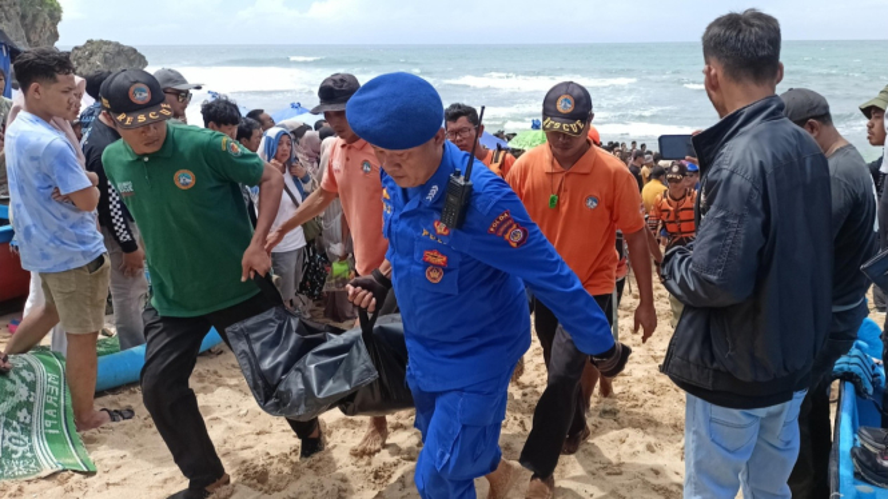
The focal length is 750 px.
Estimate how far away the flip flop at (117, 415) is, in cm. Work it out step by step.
Opposite edges: (99, 410), (133, 409)
Physical span ≈ 21.6 cm
Span in the image = √((133 - 99)² + (410 - 409)²) = 34 px
Depth = focal length × physical span / span in the image = 750 × 21.6 / 34 = 476.5 cm
